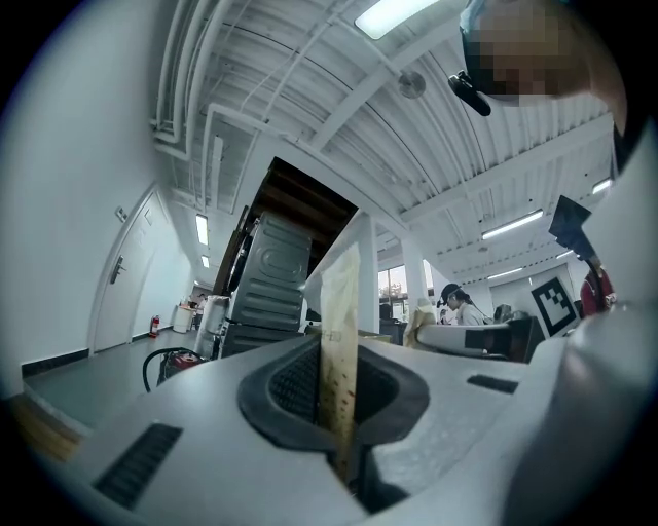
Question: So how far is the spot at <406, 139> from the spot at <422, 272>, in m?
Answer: 1.84

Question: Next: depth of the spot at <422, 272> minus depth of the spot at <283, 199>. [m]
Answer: 0.38

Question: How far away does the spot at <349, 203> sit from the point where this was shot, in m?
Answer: 2.18

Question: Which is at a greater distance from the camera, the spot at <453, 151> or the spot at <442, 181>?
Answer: spot at <442, 181>

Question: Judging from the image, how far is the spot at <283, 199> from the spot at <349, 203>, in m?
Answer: 0.94

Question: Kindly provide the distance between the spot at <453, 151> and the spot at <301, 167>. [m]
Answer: 1.75

